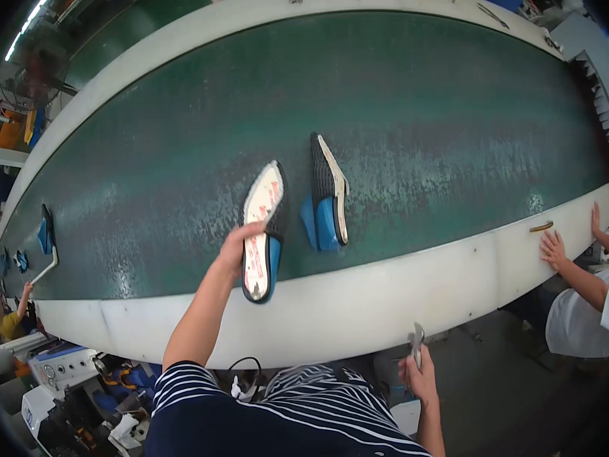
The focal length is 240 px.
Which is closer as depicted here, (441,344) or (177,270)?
(177,270)

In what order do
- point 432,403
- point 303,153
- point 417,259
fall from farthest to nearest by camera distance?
1. point 303,153
2. point 417,259
3. point 432,403

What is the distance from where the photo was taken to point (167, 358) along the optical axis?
0.311 meters

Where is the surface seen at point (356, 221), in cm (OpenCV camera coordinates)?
(13.2, -1.6, 58.4)

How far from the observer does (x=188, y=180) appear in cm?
62.3

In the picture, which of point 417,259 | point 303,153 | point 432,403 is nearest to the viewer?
point 432,403

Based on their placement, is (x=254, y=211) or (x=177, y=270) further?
(x=177, y=270)

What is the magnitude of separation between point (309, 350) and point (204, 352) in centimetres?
29.1

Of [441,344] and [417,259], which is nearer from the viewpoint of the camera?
[417,259]

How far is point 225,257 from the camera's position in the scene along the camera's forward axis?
15.70 inches

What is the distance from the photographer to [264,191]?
0.433 metres

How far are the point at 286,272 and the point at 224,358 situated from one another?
0.318 m

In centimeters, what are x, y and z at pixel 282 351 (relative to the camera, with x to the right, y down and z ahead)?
(-5.7, 32.4, 55.3)

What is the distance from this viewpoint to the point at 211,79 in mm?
611

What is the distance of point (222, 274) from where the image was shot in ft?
1.297

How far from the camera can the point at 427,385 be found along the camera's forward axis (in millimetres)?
369

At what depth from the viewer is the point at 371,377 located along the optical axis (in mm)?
511

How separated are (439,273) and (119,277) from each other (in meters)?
1.043

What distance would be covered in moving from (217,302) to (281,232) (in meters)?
0.173

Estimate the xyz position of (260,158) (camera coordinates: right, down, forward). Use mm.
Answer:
(-116, -185, 596)

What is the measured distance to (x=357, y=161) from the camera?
0.579 meters

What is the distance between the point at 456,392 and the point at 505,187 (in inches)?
85.73

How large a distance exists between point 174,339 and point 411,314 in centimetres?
54.5
